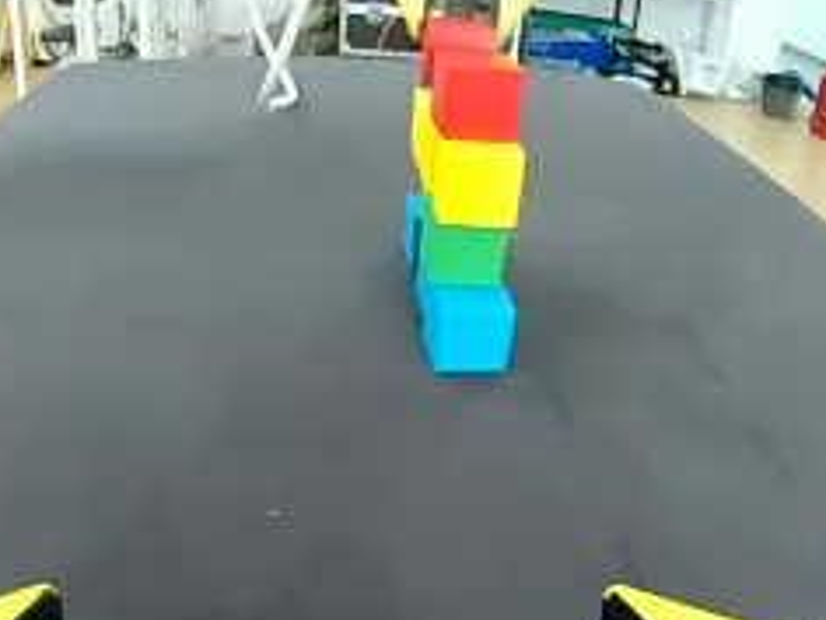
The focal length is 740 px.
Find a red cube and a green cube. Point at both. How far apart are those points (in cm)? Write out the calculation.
Red cube: at (481, 85), depth ≈ 26.3 cm
Green cube: at (456, 257), depth ≈ 28.9 cm
Offset in the image plane ≈ 6.3 cm
Depth offset = 28.9 - 26.3 = 2.6 cm
Distance = √(offset in the image plane² + depth offset²) = √(6.3² + 2.6²) = 6.8 cm
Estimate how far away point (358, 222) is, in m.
0.420
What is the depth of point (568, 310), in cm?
34.8
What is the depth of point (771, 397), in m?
0.294
